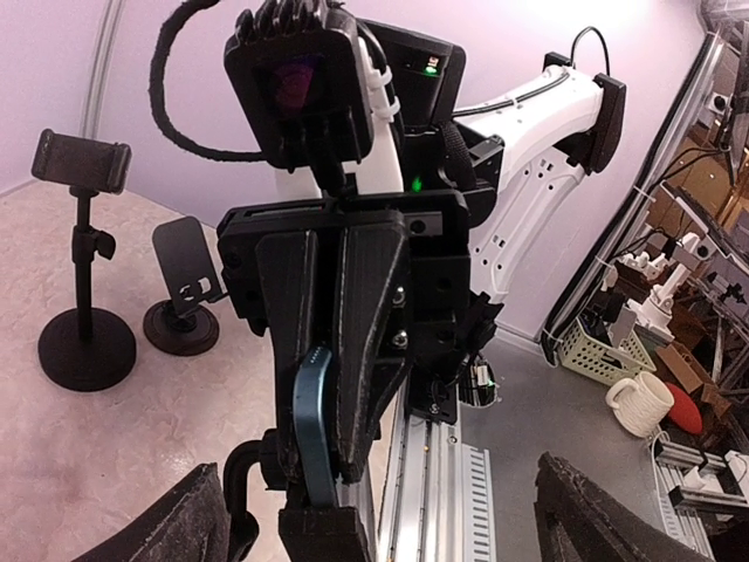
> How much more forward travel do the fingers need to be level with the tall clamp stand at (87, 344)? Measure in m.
0.227
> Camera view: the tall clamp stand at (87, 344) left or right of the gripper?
left
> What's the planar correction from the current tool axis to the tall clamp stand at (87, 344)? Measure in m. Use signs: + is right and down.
-0.298, 0.126
